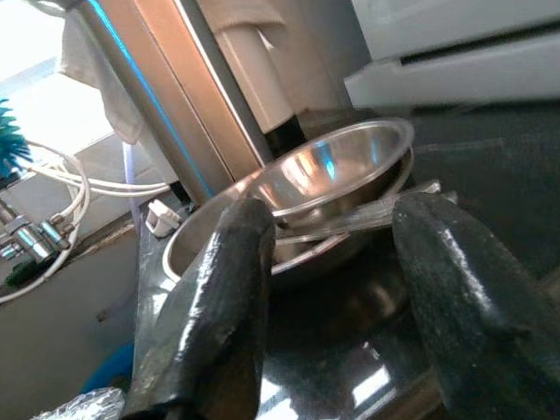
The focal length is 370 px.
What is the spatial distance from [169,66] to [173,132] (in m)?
0.063

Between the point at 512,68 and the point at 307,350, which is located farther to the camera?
the point at 512,68

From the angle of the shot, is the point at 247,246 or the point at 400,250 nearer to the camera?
the point at 247,246

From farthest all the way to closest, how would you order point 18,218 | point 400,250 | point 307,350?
point 18,218, point 307,350, point 400,250

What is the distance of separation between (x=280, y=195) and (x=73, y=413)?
0.564ft

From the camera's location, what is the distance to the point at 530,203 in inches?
7.44

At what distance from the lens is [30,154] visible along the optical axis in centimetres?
38.6

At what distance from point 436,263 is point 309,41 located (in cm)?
63.5

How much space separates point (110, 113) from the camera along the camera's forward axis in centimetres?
43.0

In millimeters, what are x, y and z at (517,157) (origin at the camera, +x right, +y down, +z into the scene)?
(152, -34, 230)

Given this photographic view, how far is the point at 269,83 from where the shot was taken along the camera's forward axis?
1.551 ft

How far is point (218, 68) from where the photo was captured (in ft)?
1.173

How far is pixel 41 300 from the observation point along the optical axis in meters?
0.529

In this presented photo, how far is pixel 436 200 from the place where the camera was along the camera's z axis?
0.078m

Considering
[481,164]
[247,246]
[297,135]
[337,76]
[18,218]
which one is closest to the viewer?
[247,246]

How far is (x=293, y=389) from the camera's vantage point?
15.6 centimetres

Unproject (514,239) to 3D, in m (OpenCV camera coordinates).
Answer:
(0.112, 0.014, 0.173)

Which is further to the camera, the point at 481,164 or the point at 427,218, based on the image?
the point at 481,164

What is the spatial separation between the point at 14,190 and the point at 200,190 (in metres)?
0.331

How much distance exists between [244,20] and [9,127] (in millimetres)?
290

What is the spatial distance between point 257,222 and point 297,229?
111 mm

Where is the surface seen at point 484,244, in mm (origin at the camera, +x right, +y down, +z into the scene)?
(37, 6, 65)

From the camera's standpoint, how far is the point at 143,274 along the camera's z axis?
0.342m
